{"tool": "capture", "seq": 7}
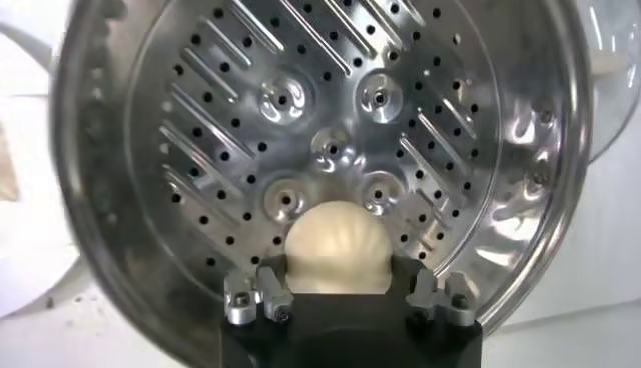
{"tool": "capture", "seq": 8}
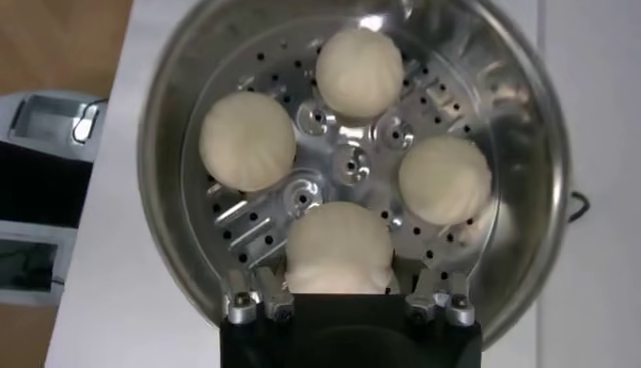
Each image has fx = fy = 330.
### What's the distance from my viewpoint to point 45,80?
approx. 1088 millimetres

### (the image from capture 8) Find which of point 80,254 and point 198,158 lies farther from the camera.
point 80,254

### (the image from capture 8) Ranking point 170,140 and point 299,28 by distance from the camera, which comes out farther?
point 299,28

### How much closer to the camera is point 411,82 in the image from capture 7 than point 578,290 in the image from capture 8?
147 millimetres

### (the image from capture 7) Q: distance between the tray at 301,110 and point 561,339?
approx. 500 millimetres

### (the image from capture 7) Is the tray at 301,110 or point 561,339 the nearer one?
the tray at 301,110

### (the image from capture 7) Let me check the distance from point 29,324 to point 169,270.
approx. 283 millimetres

